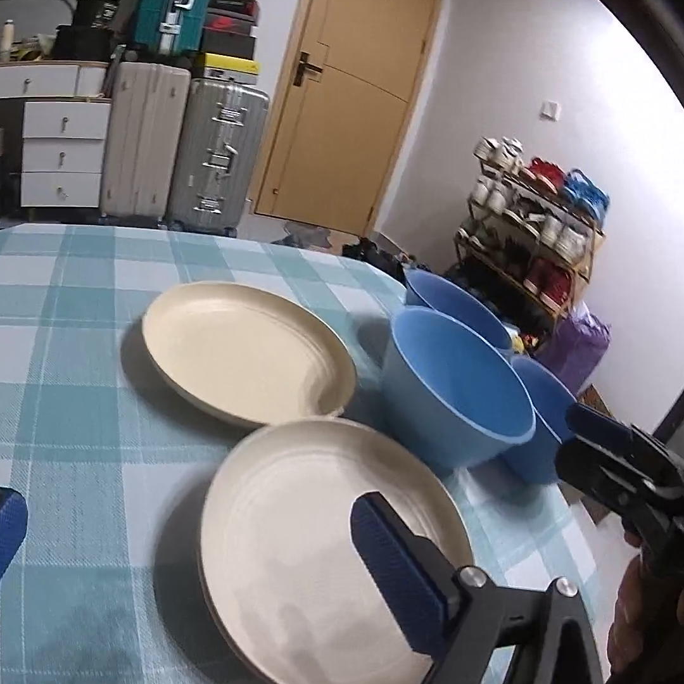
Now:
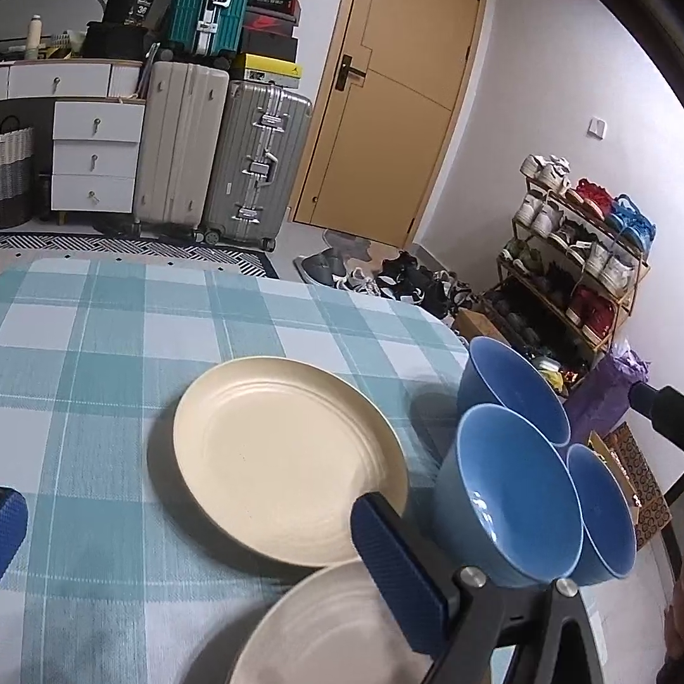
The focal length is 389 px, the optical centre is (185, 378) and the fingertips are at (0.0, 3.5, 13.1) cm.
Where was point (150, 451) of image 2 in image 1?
[125, 352]
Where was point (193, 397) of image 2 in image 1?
[158, 309]
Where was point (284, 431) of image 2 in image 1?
[241, 339]
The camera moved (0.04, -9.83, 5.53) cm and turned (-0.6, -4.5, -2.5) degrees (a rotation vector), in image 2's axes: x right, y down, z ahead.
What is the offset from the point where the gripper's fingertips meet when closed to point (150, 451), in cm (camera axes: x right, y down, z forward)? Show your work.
Same point in image 1: (125, 352)
Lens distortion: small
Corrected for the turn = (125, 352) rotated by (0.6, 4.5, 2.5) degrees = (157, 346)
Shift in y = 346 − 451 = -105 px
Pixels from centre = 346 − 378 = -32 px
Depth = (focal length × move down − pixels from centre × move ahead) ÷ shift = (389 × (-9.83) − (-32) × 5.53) ÷ (-105) = (-3823.87 − (-176.96)) ÷ (-105) = -3646.91 ÷ (-105) = 34.7 cm
Right of the camera = (x − centre x) × depth ÷ focal length = (150 − 185) × 34.7 ÷ 389 = -3.1 cm
Down from the camera = (y − centre y) × depth ÷ focal length = (451 − 378) × 34.7 ÷ 389 = 6.5 cm
From the fingertips = (right, down, depth) − fingertips = (-3.1, 6.5, 34.7) − (0.0, 3.5, 13.1) = (-3.1, 3.0, 21.6) cm
Between the fingers? no
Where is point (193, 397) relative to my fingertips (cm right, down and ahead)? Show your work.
Same point in image 1: (158, 309)
Lens distortion: small
Corrected for the turn = (158, 309) rotated by (0.6, 4.5, 2.5) degrees = (192, 304)
Shift in y = 304 − 397 = -93 px
Pixels from centre = 304 − 378 = -74 px
Depth = (focal length × move down − pixels from centre × move ahead) ÷ shift = (389 × (-9.83) − (-74) × 5.53) ÷ (-93) = (-3823.87 − (-409.22)) ÷ (-93) = -3414.65 ÷ (-93) = 36.7 cm
Right of the camera = (x − centre x) × depth ÷ focal length = (193 − 185) × 36.7 ÷ 389 = 0.8 cm
Down from the camera = (y − centre y) × depth ÷ focal length = (397 − 378) × 36.7 ÷ 389 = 1.8 cm
From the fingertips = (right, down, depth) − fingertips = (0.8, 1.8, 36.7) − (0.0, 3.5, 13.1) = (0.8, -1.7, 23.6) cm
Between the fingers? no
